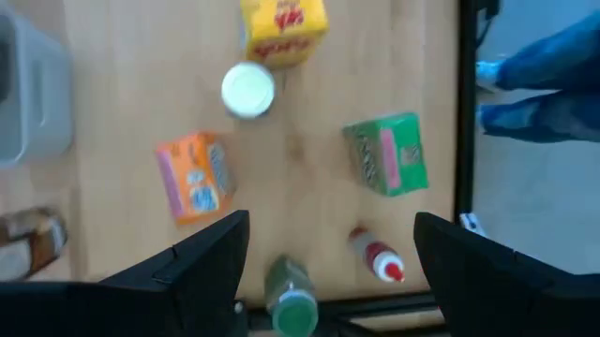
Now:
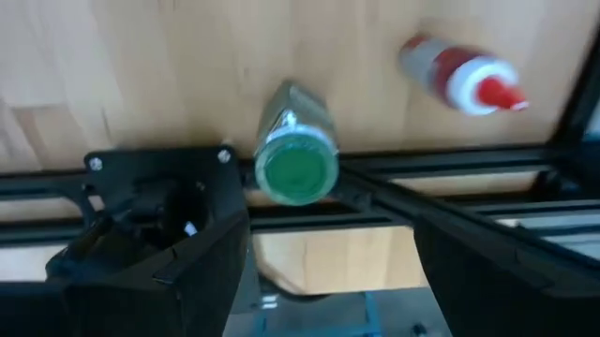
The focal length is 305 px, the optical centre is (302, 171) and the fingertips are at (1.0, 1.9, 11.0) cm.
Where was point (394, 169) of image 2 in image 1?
[351, 313]
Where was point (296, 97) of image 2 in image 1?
[291, 270]
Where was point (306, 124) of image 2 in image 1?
[299, 289]
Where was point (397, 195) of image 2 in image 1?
[355, 332]
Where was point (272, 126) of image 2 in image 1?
[281, 291]
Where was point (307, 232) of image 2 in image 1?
out of view
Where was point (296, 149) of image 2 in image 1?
[295, 307]
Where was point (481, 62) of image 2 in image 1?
[387, 253]
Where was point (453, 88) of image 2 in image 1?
[375, 267]
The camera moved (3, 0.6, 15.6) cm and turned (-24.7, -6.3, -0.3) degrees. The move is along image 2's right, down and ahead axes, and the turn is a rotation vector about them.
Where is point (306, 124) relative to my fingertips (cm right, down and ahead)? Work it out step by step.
In image 1: (299, 289)
Lens distortion: small, but there's too little parallax to triangulate reliably
Depth by eye ≈ 16.8 cm
Right of the camera = (x - centre x) × depth / focal length = (306 - 302) × 16.8 / 305 = 0.2 cm
Down from the camera = (y - centre y) × depth / focal length = (124 - 171) × 16.8 / 305 = -2.6 cm
Offset = (right, down, depth) - fingertips = (0.2, -2.6, 16.8) - (1.0, 1.9, 11.0) = (-0.8, -4.5, 5.8) cm
Between the fingers? no
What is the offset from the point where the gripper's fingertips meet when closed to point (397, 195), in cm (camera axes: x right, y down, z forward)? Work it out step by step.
In image 1: (355, 332)
Lens distortion: small, but there's too little parallax to triangulate reliably
Depth by eye ≈ 21.9 cm
Right of the camera = (x - centre x) × depth / focal length = (397 - 302) × 21.9 / 305 = 6.8 cm
Down from the camera = (y - centre y) × depth / focal length = (195 - 171) × 21.9 / 305 = 1.7 cm
Offset = (right, down, depth) - fingertips = (6.8, 1.7, 21.9) - (1.0, 1.9, 11.0) = (5.8, -0.2, 10.9) cm
Between the fingers? no
